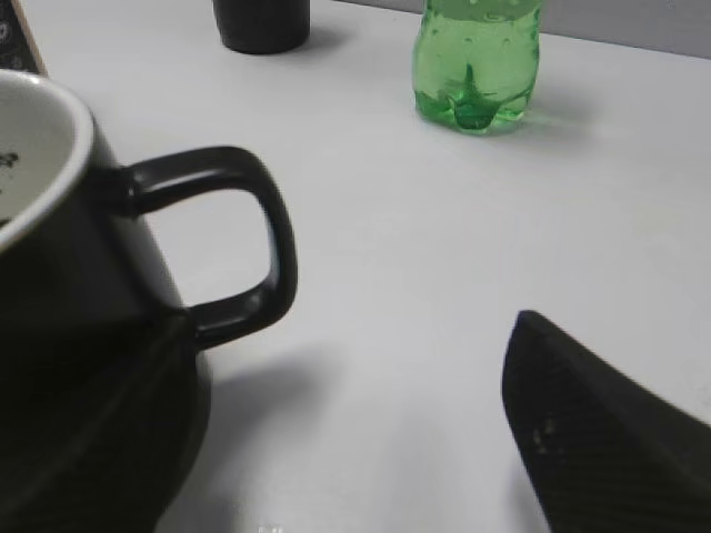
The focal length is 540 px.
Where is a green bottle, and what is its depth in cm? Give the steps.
Pixel: (478, 67)
Edge pixels: (412, 63), (538, 68)
Span in pixels = √((538 - 412)² + (68 - 63)²) = 126 px
True span ≈ 6.0 cm
Depth = focal length × true span / span in pixels = 540 × 6.0 / 126 = 25.7 cm
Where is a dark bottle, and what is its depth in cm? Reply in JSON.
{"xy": [261, 22], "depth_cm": 33.2}
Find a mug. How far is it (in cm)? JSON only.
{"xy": [78, 368], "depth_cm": 9.7}
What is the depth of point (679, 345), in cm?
17.3
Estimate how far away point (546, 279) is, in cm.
19.5
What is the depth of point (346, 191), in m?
0.236
